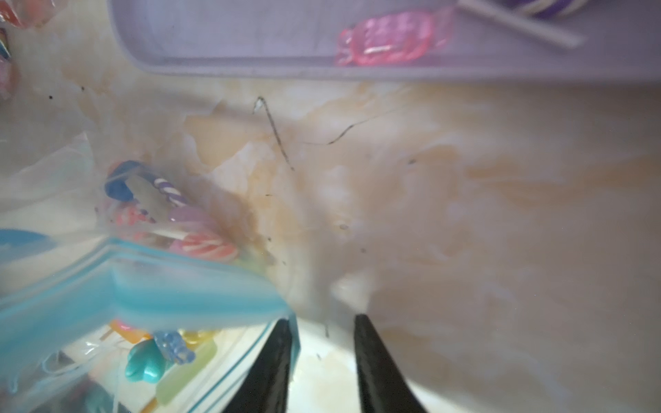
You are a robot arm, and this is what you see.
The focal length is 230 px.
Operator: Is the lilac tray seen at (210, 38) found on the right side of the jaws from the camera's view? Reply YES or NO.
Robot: NO
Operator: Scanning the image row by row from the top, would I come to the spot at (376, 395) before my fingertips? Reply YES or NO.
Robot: NO
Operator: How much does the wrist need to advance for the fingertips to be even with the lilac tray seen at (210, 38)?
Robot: roughly 6.9 centimetres
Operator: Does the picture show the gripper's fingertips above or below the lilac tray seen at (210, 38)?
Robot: below
